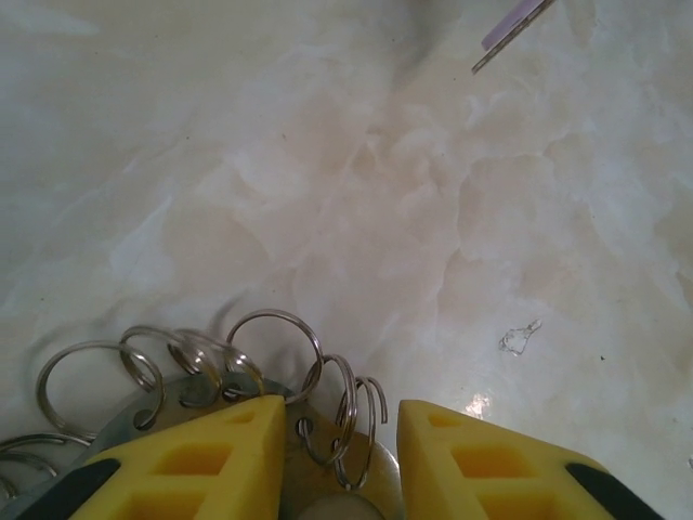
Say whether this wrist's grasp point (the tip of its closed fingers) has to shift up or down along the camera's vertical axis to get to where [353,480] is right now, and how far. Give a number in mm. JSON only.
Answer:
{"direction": "down", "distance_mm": 17}

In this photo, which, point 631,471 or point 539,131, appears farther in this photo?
point 539,131

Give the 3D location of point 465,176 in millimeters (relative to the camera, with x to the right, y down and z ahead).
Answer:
(39, -27, 132)

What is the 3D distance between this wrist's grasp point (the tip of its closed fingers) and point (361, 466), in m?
0.02

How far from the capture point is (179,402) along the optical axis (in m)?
0.09

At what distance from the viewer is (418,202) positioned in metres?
0.12

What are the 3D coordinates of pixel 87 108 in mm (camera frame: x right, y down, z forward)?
(-62, -38, 104)

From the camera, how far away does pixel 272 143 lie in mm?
116

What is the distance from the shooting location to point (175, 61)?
0.374 ft

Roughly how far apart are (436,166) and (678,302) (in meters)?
0.10

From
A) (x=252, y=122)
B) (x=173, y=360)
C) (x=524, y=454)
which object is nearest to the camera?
(x=524, y=454)

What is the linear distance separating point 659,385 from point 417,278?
8.8 cm

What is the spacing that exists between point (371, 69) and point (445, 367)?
0.301 feet

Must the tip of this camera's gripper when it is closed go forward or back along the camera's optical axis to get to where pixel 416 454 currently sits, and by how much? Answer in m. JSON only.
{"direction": "back", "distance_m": 0.017}

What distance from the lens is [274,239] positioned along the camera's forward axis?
0.11 metres

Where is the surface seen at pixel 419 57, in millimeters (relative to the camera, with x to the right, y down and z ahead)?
(26, -67, 139)

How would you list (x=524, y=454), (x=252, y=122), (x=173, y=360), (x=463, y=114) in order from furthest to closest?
(x=463, y=114) > (x=252, y=122) > (x=173, y=360) > (x=524, y=454)

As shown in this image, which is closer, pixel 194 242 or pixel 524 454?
pixel 524 454

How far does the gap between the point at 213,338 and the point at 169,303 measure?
13 mm

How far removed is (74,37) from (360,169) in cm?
8.1

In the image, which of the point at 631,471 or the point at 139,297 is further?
the point at 631,471

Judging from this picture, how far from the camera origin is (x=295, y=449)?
9.9 centimetres

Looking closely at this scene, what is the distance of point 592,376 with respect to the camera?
0.13 meters

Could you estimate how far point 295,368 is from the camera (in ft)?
0.34

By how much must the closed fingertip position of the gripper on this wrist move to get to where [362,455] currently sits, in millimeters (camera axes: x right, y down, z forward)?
(5, 12, 9)

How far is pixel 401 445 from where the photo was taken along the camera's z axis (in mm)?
92
